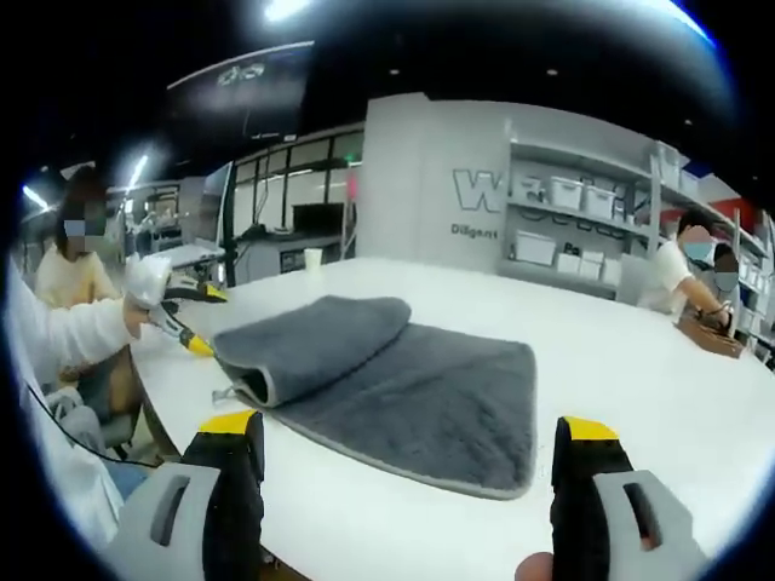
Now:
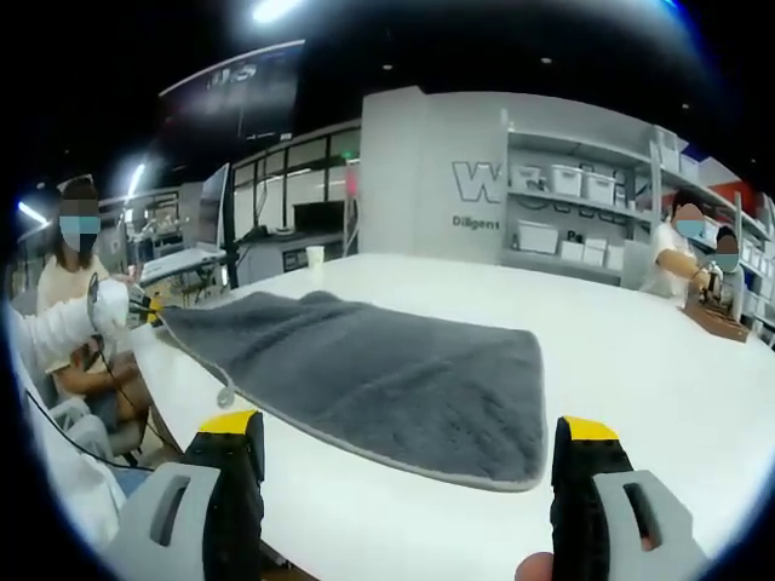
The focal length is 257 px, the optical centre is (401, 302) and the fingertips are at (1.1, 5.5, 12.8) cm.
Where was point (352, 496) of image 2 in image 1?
[347, 498]
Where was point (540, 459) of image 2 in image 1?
[528, 468]
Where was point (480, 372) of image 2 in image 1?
[474, 381]
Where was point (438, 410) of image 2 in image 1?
[433, 418]
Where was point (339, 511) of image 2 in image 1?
[334, 512]
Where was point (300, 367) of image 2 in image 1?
[299, 370]
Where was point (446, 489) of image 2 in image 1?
[438, 495]
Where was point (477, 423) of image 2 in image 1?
[470, 431]
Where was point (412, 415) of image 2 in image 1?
[406, 422]
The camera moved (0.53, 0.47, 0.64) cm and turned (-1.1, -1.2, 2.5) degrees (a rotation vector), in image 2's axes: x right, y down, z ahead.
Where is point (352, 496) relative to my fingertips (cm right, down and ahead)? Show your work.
In image 1: (347, 498)
Lens distortion: too large to triangulate
Depth ≈ 15.9 cm
Right of the camera ≈ -3.9 cm
Down from the camera ≈ 15.6 cm
From the fingertips = (right, down, depth) − fingertips = (-3.9, 15.6, 15.9) − (1.1, 5.5, 12.8) = (-5.0, 10.1, 3.1) cm
Would the fingertips close on that exact spot? no
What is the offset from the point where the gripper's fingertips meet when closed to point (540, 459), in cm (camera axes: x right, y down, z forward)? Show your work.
In image 1: (528, 468)
Lens distortion: too large to triangulate
Depth ≈ 17.9 cm
Right of the camera ≈ 12.8 cm
Down from the camera ≈ 14.6 cm
From the fingertips = (right, down, depth) − fingertips = (12.8, 14.6, 17.9) − (1.1, 5.5, 12.8) = (11.7, 9.1, 5.1) cm
Would the fingertips close on that exact spot? no
